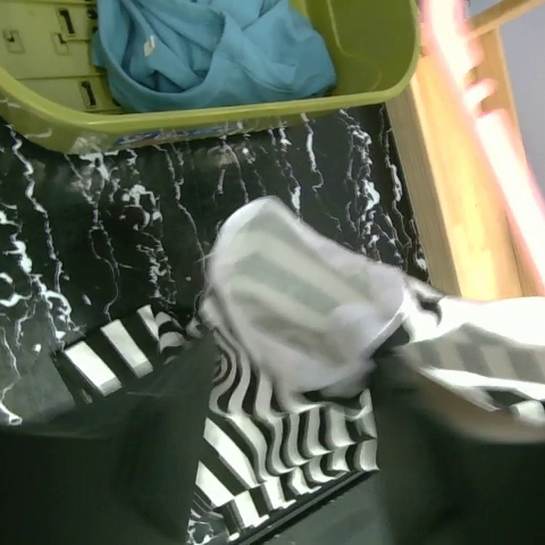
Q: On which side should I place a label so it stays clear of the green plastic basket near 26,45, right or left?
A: right
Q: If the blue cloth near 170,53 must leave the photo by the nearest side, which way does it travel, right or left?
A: left
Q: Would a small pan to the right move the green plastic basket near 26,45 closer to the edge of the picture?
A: yes
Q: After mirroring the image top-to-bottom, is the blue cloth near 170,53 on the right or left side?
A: left
